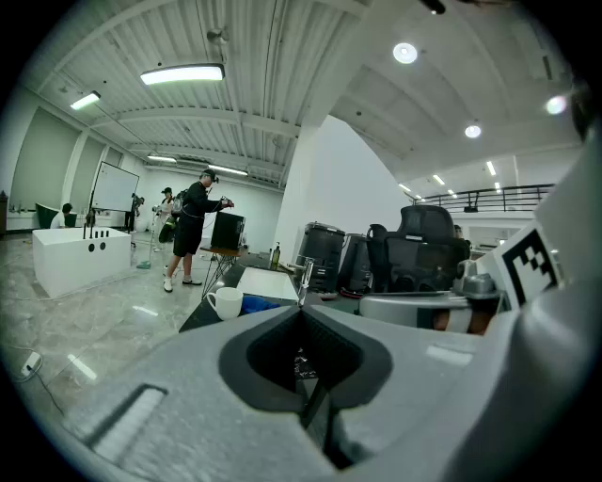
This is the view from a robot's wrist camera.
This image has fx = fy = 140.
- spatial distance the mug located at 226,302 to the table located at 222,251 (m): 1.54
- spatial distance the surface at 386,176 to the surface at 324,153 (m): 2.01
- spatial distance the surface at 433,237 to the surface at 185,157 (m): 5.89
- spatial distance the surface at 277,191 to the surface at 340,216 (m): 2.99
